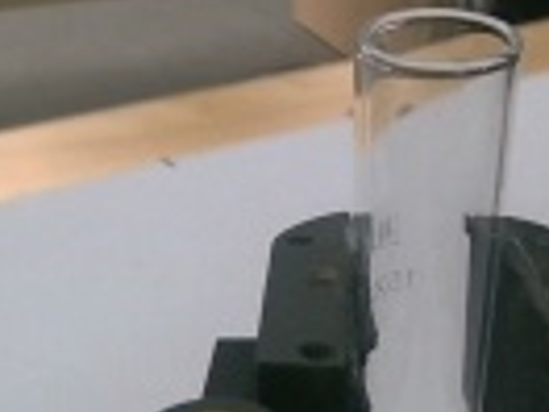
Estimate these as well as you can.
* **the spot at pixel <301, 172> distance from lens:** 44 centimeters
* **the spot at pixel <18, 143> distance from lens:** 49 centimeters
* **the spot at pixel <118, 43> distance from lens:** 227 centimeters
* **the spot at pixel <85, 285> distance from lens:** 36 centimeters
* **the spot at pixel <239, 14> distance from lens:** 247 centimeters
